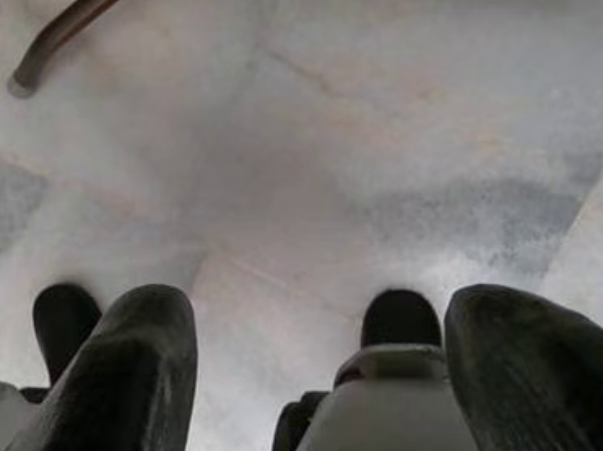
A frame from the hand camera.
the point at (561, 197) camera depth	601 mm
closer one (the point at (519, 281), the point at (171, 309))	The point at (171, 309)
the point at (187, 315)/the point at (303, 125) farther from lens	The point at (303, 125)
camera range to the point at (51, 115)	662 mm
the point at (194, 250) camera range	632 mm
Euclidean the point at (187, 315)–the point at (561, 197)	557 mm
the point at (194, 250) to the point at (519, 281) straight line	298 mm
